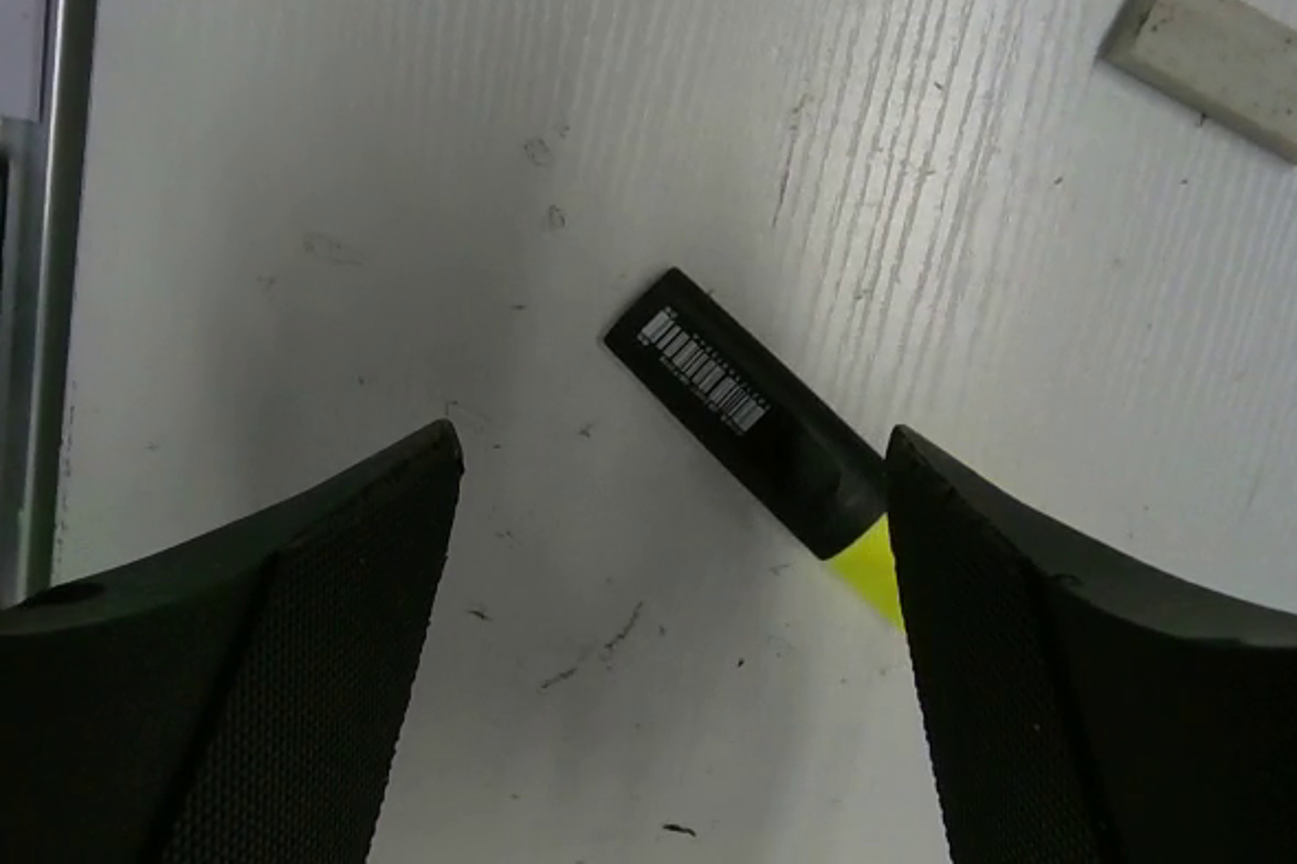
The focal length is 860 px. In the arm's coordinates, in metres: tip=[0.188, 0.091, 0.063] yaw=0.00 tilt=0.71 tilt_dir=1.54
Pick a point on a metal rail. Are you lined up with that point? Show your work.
Metal rail: pixel (78, 139)
Where the gripper would land if lowered straight down: (671, 387)
Offset right in the picture ~ -0.135 m
Offset up in the picture ~ 0.055 m
Picture right, in the arm's axes = (cos(yaw), sin(yaw)) = (cos(0.00), sin(0.00)) = (1.000, 0.000)
Picture up, in the arm's axes = (-sin(yaw), cos(yaw)) = (0.000, 1.000)
Move = offset right * picture right + offset up * picture up = -0.135 * (1.000, 0.000) + 0.055 * (0.000, 1.000) = (-0.135, 0.055) m
New position = tip + move = (0.188, 0.091) + (-0.135, 0.055) = (0.053, 0.146) m
Distance to move = sqrt((-0.135)**2 + 0.055**2) = 0.146 m
Lined up (within 0.02 m)? 0.146 >= 0.02, so no
